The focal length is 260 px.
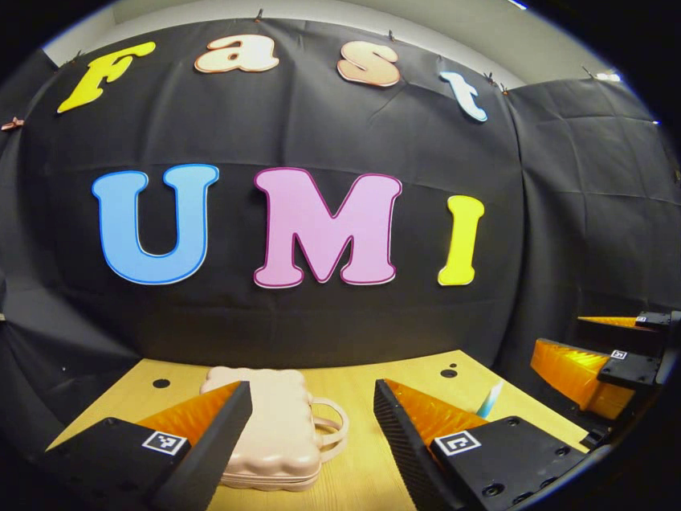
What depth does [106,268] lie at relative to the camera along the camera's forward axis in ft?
1.541

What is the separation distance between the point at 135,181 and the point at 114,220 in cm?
12.2

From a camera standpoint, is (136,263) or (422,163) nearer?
(136,263)

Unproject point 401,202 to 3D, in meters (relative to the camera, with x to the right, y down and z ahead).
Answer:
(0.159, -0.155, 0.643)

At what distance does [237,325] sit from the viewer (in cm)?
58.6

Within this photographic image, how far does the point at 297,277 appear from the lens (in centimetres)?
58.7

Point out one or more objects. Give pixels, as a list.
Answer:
- wooden table (354, 500)

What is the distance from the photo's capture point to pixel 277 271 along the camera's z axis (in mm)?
576

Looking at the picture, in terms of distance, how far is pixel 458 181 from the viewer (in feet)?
2.232

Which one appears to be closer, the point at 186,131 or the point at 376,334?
the point at 186,131

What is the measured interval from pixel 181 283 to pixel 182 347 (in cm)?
21.4

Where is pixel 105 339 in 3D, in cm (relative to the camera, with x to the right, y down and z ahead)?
(-70.4, 28.6, 49.2)

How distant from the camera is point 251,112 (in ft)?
1.682

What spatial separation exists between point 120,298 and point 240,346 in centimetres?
37.7

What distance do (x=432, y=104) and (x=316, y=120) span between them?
0.411 meters

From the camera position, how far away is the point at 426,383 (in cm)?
59.9

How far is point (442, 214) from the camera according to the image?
671 millimetres
